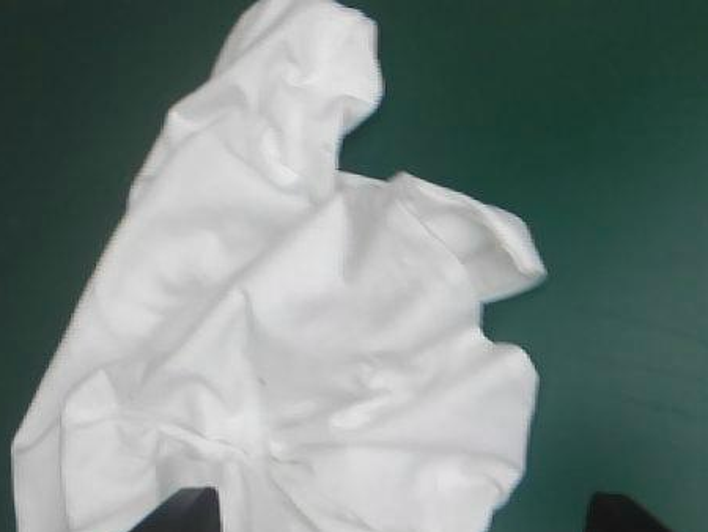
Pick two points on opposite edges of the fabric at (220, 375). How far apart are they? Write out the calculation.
True span ≈ 20.9 cm
Edges: (50, 367), (534, 390)
Span in the image = √((534 - 50)² + (390 - 367)²) = 485 px
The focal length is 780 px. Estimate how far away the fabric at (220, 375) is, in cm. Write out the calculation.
Depth = focal length × true span / span in the image = 780 × 20.9 / 485 = 33.6 cm
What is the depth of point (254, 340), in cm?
32.4
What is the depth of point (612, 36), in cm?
31.6
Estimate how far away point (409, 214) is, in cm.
31.8
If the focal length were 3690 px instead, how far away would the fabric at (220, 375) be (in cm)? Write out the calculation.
Depth = focal length × true span / span in the image = 3690 × 20.9 / 485 = 159.0 cm
